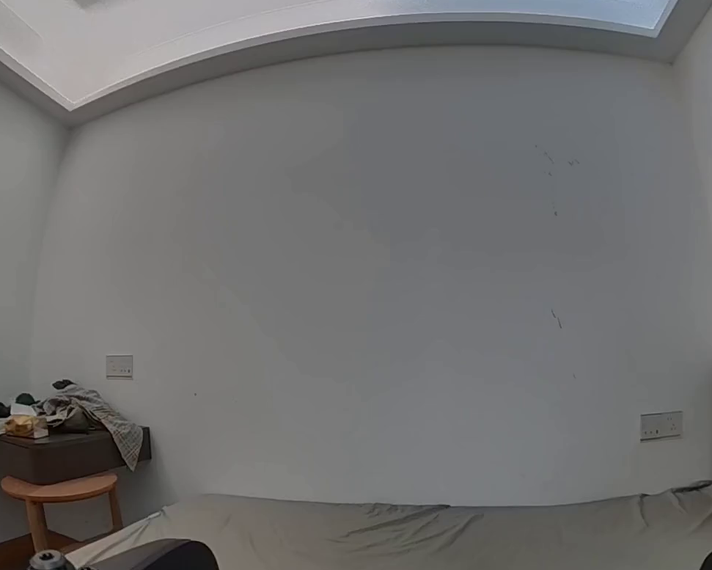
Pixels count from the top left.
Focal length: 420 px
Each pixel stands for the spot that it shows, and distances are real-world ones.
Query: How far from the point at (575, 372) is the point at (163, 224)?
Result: 5.9 feet
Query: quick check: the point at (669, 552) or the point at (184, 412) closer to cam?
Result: The point at (669, 552)
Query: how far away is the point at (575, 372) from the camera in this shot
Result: 4.1 feet
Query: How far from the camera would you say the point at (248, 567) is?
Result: 2.8 feet
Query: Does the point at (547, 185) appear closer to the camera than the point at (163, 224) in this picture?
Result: Yes
